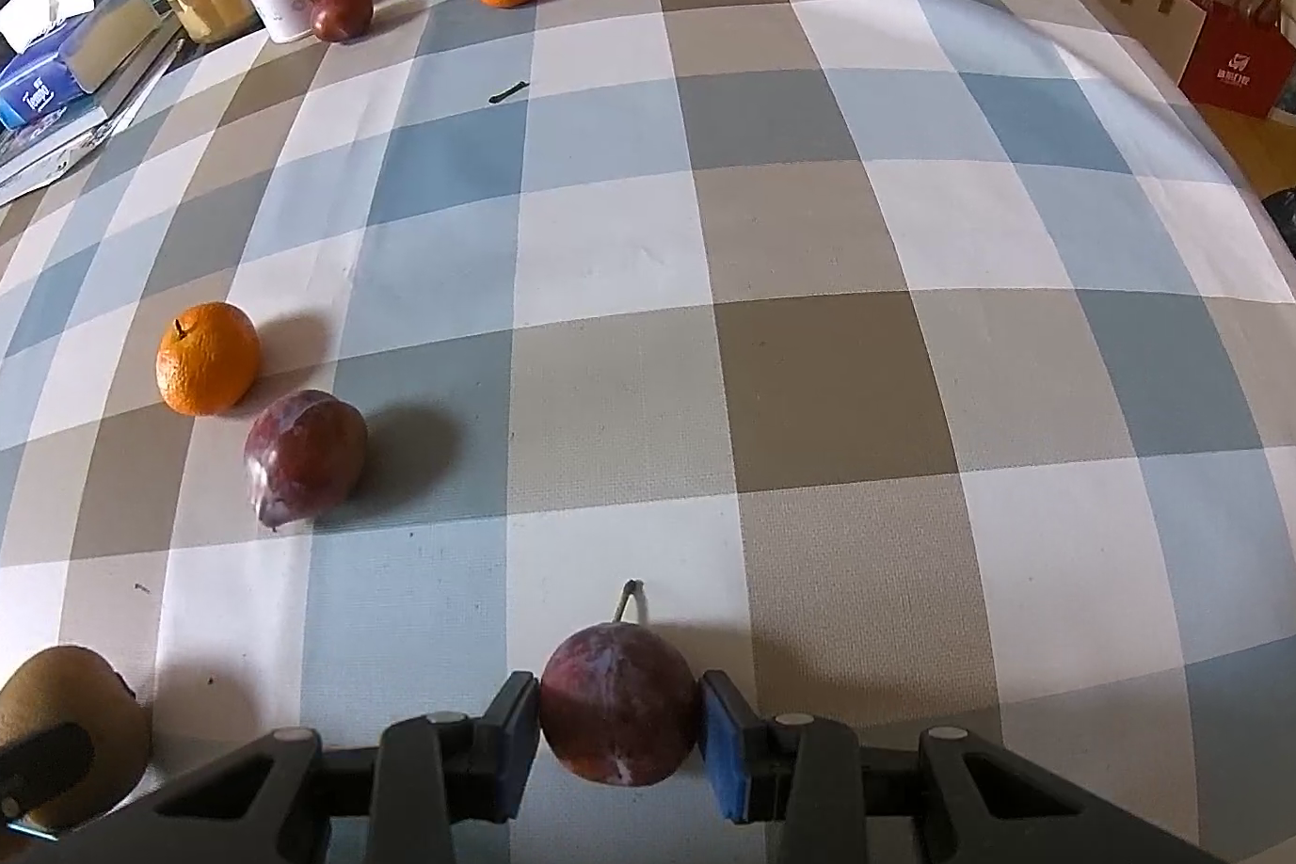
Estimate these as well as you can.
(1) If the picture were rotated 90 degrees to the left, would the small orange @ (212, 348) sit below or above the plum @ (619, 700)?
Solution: below
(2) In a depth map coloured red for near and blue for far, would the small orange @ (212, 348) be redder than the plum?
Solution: no
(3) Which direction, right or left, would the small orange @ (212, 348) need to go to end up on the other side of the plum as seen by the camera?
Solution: right
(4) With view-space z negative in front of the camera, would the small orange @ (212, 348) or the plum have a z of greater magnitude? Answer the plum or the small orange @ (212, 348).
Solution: the small orange
